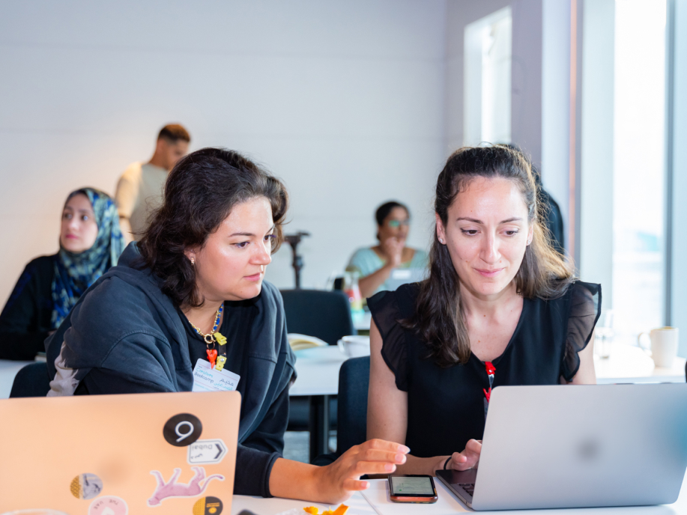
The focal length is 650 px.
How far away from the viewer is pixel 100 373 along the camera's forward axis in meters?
1.31

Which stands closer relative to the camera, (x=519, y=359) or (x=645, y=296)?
(x=519, y=359)

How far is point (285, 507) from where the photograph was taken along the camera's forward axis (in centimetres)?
113

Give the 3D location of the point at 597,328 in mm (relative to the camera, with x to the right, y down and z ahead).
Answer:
(1031, 287, 2654)

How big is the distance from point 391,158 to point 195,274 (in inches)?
162

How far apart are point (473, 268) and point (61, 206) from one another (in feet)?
13.8

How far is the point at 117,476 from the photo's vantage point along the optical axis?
3.05 feet

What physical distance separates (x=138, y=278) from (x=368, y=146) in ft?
13.5

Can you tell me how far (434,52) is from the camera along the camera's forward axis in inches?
215

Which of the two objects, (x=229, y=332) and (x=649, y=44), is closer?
(x=229, y=332)

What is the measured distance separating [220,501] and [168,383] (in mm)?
382

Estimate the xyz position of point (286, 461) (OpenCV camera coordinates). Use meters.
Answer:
(-0.11, 0.38, 1.20)

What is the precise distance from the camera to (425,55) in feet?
17.9

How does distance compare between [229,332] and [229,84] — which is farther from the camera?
[229,84]

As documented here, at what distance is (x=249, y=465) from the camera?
1.19m

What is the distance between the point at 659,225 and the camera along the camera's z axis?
10.9 feet

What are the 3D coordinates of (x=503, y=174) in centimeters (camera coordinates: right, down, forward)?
(38, -20, 154)

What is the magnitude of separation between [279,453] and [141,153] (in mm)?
4092

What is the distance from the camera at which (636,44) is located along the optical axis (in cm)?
350

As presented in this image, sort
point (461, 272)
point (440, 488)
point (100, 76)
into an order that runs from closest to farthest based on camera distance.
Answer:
1. point (440, 488)
2. point (461, 272)
3. point (100, 76)

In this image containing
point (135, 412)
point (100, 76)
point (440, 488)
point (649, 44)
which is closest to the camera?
point (135, 412)

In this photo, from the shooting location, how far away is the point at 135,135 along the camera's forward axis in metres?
5.01

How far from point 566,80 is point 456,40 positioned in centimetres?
168
